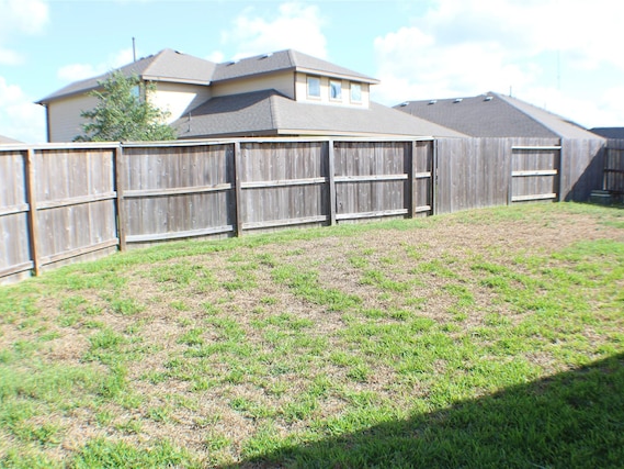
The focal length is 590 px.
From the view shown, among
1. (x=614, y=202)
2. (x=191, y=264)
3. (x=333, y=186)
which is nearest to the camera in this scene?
(x=191, y=264)

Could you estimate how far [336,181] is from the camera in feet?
40.0

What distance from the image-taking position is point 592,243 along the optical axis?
920 cm

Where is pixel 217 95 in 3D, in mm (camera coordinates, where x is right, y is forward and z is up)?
(-4610, 29080, 6816)

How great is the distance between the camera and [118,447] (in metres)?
4.01

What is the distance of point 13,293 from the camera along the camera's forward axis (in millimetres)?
7090

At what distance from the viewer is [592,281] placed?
7.09m

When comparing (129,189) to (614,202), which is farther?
(614,202)

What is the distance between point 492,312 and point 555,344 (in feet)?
3.16

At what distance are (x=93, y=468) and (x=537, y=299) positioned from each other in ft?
15.9

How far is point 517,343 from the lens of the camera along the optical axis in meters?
5.38

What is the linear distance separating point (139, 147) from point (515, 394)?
7623 mm

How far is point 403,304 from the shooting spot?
658 centimetres

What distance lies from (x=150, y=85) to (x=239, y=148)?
14.5 meters

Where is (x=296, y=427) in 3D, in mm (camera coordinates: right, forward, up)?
(-107, 4167, -1357)

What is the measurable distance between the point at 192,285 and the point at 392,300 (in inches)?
98.1

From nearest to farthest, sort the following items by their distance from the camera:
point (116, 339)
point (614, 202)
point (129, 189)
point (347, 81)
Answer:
point (116, 339), point (129, 189), point (614, 202), point (347, 81)

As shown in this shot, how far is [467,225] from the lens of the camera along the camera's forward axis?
11.5 meters

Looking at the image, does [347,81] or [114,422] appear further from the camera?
[347,81]

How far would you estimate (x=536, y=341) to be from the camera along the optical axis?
5418 millimetres

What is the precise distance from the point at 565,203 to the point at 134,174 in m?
11.7

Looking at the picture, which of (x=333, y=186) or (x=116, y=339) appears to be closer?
(x=116, y=339)

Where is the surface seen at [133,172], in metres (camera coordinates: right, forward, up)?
(-3.00, 10.00, 1.03)
